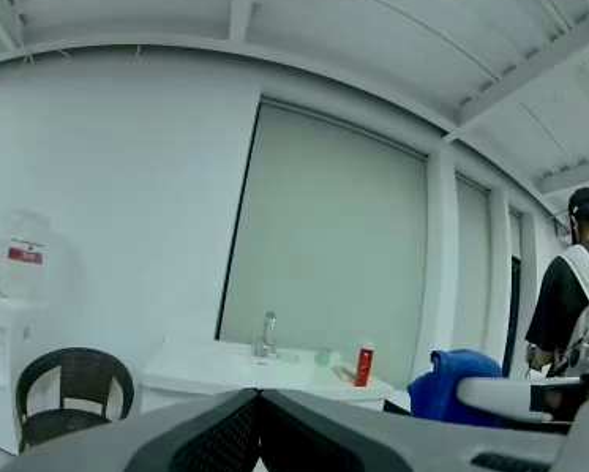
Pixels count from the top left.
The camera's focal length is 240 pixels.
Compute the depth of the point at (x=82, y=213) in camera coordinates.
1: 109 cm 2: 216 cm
1

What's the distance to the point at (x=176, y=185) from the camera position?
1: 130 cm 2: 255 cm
1

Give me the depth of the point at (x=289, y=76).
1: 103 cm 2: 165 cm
2

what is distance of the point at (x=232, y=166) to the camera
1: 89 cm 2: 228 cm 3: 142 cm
3

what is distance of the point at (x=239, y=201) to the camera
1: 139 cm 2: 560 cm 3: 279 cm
1

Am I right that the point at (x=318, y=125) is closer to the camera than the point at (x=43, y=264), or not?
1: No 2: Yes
1

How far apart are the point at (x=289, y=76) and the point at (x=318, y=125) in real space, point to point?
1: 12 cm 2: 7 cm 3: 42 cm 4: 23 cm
3

